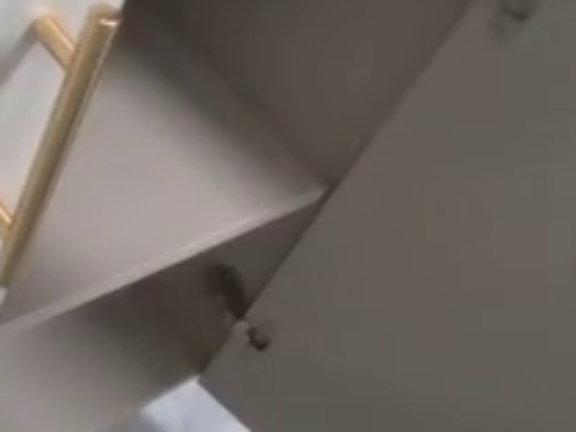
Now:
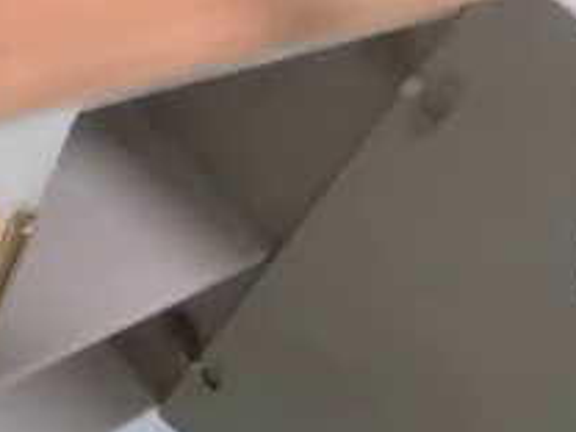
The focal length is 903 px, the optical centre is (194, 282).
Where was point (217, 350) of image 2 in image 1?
[265, 306]
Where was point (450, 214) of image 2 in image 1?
[533, 126]
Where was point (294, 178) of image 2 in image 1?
[353, 103]
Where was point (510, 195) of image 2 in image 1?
out of view
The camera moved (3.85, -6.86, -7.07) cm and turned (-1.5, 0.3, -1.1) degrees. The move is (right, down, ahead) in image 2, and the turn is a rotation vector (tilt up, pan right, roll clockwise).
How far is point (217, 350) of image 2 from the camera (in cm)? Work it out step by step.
Same point in image 1: (265, 306)
Lens distortion: small
Without the rotation = (265, 306) rotated by (1.5, -0.3, 1.1) degrees = (260, 284)
Shift in y = 284 − 350 = -66 px
Pixels from centre = 284 − 282 = 2 px
Depth = (focal length × move down − pixels from centre × move ahead) ÷ shift = (903 × (-6.86) − 2 × (-7.07)) ÷ (-66) = (-6194.58 − (-14.14)) ÷ (-66) = -6180.44 ÷ (-66) = 93.6 cm
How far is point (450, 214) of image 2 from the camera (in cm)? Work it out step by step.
Same point in image 1: (533, 126)
Lens distortion: small
Without the rotation = (533, 126) rotated by (1.5, -0.3, 1.1) degrees = (532, 108)
Shift in y = 108 − 214 = -106 px
Pixels from centre = 108 − 282 = -174 px
Depth = (focal length × move down − pixels from centre × move ahead) ÷ shift = (903 × (-6.86) − (-174) × (-7.07)) ÷ (-106) = (-6194.58 − 1230.18) ÷ (-106) = -7424.76 ÷ (-106) = 70.0 cm
